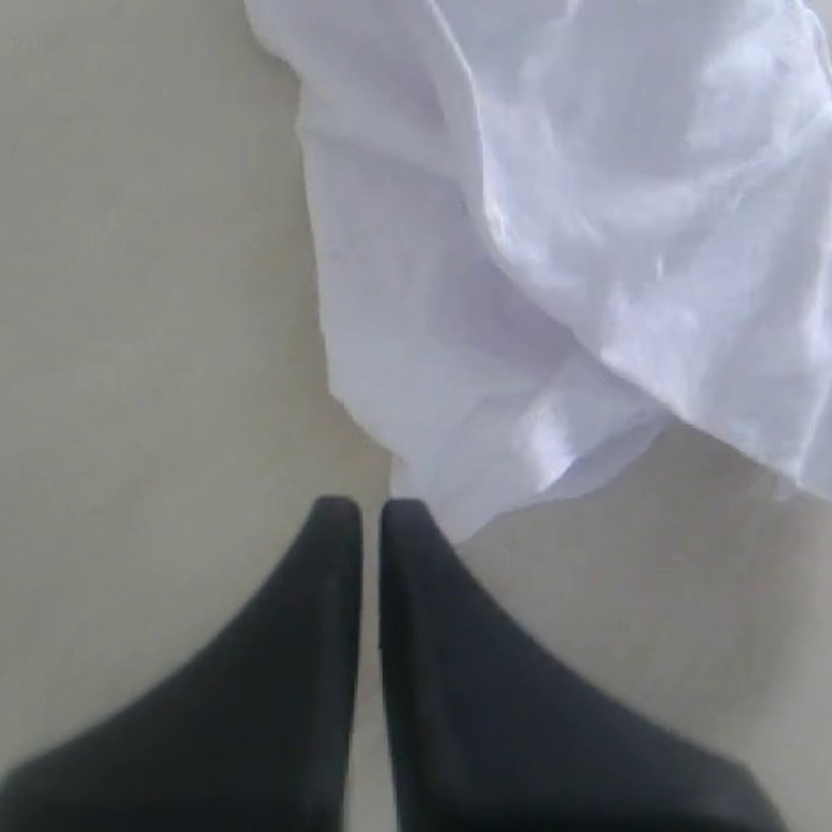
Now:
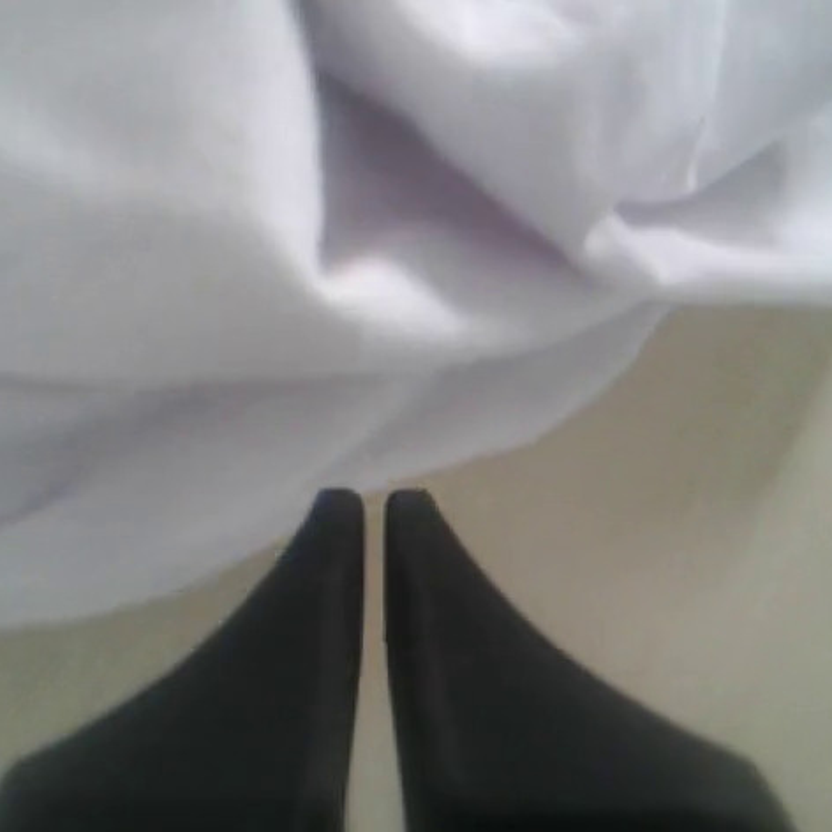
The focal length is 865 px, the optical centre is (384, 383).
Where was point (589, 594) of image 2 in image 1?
[615, 597]
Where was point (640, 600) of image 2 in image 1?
[648, 607]
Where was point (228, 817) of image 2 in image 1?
on the gripper
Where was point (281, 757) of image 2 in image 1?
on the gripper
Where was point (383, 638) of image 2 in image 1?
on the gripper
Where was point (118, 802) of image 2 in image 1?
on the gripper
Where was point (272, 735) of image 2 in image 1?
on the gripper
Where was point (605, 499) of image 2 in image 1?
[627, 539]
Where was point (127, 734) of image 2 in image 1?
on the gripper
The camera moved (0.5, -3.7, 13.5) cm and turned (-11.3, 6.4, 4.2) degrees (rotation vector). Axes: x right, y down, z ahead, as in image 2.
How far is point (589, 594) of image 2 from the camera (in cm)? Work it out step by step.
Match in image 1: (615, 597)
Lens distortion: small
With the camera's turn undone = (615, 597) rotated by (11.3, -6.4, -4.2) degrees = (517, 406)
Disparity in y = 406 - 594 = -188 px
Pixels from centre = 406 - 383 = 23 px
Depth = (focal length × move down - pixels from centre × move ahead) / disparity = (865 × (-3.7) - 23 × 13.5) / (-188) = (-3200.5 - 310.5) / (-188) = -3511 / (-188) = 18.7 cm
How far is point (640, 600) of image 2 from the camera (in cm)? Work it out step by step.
Match in image 1: (648, 607)
Lens distortion: small
With the camera's turn undone = (648, 607) rotated by (11.3, -6.4, -4.2) degrees = (548, 413)
Disparity in y = 413 - 600 = -187 px
Pixels from centre = 413 - 383 = 30 px
Depth = (focal length × move down - pixels from centre × move ahead) / disparity = (865 × (-3.7) - 30 × 13.5) / (-187) = (-3200.5 - 405) / (-187) = -3605.5 / (-187) = 19.3 cm
